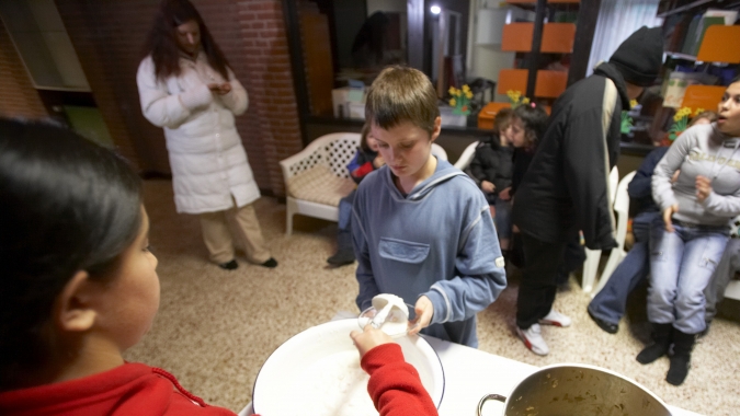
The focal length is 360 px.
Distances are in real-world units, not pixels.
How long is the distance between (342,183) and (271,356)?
2087 mm

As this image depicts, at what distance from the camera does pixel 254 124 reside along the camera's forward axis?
3.27 metres

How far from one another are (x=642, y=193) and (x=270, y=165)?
2633mm

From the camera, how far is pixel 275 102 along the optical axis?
2873 mm

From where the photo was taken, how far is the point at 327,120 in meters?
2.93

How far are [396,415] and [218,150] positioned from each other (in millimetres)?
1890

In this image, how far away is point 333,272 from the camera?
7.64 ft

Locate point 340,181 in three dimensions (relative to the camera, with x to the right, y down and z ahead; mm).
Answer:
(-226, -205, 2752)

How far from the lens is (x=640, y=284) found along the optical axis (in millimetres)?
1945

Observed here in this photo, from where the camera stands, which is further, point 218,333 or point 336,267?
point 336,267

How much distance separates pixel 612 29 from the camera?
6.75ft

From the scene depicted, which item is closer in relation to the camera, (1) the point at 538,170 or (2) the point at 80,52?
(1) the point at 538,170

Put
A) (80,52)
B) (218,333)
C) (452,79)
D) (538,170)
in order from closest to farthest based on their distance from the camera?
(538,170)
(218,333)
(452,79)
(80,52)

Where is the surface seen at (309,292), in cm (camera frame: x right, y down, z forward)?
(-36, 51, 216)

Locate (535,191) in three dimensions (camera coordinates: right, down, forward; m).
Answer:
(0.67, -0.07, 1.46)

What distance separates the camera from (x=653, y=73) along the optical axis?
49.8 inches

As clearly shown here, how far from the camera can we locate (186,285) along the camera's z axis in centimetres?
229

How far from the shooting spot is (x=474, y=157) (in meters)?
2.22

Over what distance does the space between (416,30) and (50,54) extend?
8.84 feet

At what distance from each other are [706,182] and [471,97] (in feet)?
4.85

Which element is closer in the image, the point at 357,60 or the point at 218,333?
the point at 218,333

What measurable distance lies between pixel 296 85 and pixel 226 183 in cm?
115

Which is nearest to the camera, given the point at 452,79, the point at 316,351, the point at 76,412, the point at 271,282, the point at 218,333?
the point at 76,412
